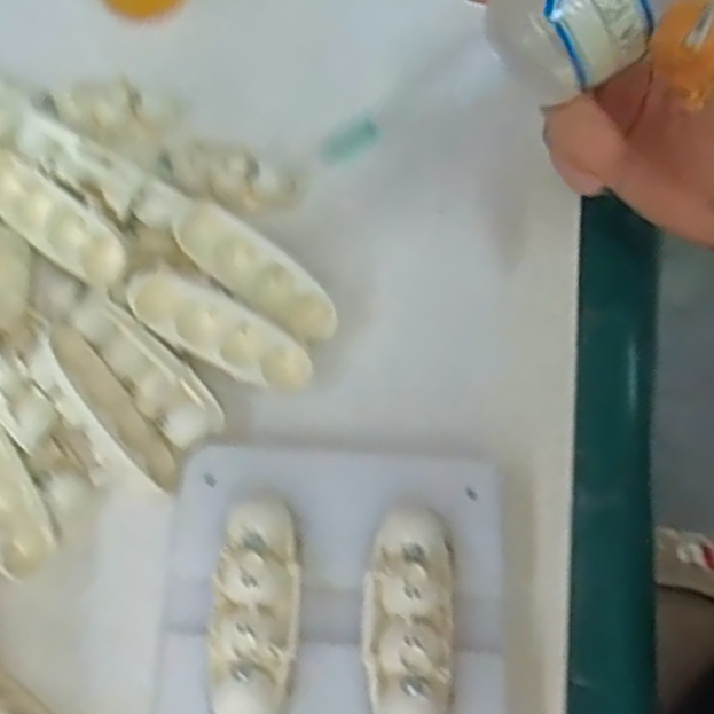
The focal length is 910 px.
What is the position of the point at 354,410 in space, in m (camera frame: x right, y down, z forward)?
(-0.001, 0.018, 0.316)

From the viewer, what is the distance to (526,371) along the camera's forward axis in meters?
0.32

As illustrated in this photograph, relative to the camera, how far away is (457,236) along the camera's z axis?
1.111 ft

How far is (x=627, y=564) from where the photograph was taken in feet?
1.05

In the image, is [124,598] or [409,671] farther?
[124,598]

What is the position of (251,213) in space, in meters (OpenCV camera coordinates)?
(-0.040, -0.054, 0.336)

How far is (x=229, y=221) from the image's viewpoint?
0.30 meters

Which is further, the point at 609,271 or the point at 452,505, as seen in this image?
the point at 609,271

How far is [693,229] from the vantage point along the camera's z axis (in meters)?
0.31

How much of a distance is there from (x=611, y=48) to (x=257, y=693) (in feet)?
0.65

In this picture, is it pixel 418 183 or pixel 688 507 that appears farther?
pixel 688 507

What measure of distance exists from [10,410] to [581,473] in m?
0.19

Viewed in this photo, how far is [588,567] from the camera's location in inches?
12.13

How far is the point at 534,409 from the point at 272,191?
0.12 m

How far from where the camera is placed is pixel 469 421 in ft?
1.05

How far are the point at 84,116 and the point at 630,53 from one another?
8.10 inches

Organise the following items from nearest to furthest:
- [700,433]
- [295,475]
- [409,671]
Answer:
[409,671] → [295,475] → [700,433]

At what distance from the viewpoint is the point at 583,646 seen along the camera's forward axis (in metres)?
0.30

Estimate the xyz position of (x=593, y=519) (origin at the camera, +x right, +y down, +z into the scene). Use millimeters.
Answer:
(79, 54, 314)

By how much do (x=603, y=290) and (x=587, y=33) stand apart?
0.417ft

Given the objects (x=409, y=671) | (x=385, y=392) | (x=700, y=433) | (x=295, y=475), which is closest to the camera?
(x=409, y=671)

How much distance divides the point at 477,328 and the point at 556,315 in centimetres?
2.9

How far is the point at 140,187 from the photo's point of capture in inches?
11.81
